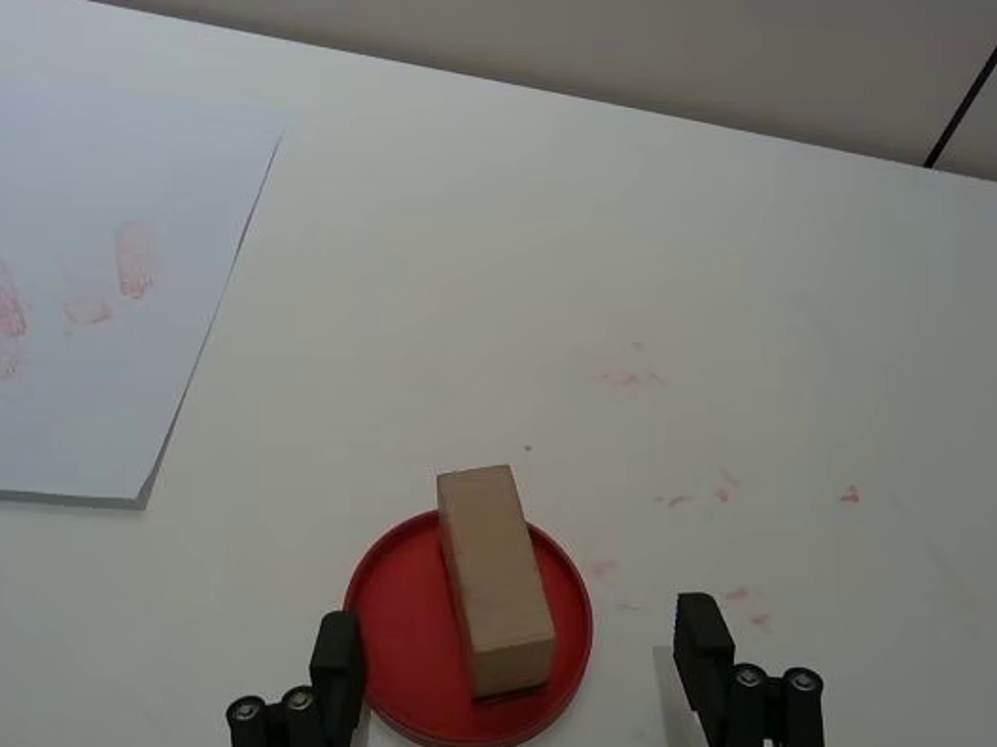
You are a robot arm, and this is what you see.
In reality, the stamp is 2.0 centimetres wide.
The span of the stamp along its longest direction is 5.5 centimetres.
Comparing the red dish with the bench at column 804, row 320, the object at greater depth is the bench.
